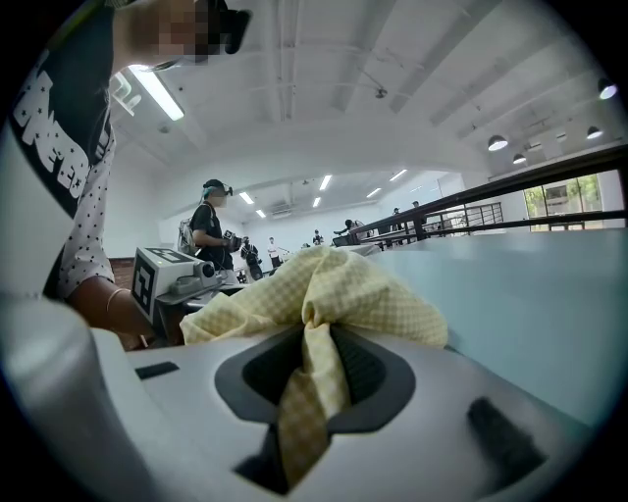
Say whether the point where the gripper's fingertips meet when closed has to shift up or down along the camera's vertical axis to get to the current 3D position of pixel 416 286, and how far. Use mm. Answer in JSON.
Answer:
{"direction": "down", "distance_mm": 29}

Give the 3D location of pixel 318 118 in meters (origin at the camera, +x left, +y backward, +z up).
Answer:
(-0.026, -2.467, 2.785)

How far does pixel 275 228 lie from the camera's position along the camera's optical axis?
5563 mm

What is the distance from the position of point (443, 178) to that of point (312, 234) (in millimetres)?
5464

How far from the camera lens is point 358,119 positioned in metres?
2.591

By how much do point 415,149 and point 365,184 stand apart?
2.305 metres

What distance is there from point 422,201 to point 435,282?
607.0 centimetres

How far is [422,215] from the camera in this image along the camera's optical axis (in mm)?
1090

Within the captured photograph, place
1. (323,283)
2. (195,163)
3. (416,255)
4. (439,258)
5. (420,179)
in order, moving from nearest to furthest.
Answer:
(323,283) < (439,258) < (416,255) < (195,163) < (420,179)

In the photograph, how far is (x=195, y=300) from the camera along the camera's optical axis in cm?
12.8

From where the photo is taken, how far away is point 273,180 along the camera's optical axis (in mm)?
2498

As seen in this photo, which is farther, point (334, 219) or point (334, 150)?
point (334, 219)

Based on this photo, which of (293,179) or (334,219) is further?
(334,219)

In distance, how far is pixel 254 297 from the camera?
0.351 ft

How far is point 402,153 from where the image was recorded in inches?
111.57

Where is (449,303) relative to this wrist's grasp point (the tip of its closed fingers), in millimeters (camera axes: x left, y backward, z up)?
(-234, -89, -35)

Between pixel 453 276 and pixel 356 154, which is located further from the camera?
pixel 356 154

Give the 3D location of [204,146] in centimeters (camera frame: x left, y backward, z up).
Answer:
(226.0, -217.7, 211.9)

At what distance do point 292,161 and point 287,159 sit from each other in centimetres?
10.1

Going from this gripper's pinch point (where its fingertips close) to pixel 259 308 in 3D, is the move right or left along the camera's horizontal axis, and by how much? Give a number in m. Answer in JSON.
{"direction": "left", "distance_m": 0.036}

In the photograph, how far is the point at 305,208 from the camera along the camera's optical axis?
550.6cm

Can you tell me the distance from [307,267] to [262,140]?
328.0 cm

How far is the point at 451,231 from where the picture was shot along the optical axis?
85.2 centimetres

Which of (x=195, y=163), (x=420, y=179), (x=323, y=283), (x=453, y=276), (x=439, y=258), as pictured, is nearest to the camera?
(x=323, y=283)

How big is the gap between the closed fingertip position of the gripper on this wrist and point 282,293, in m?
0.029

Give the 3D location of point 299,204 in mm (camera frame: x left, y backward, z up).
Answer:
(658, -5451, 1801)

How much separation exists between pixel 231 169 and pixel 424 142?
468.4 cm
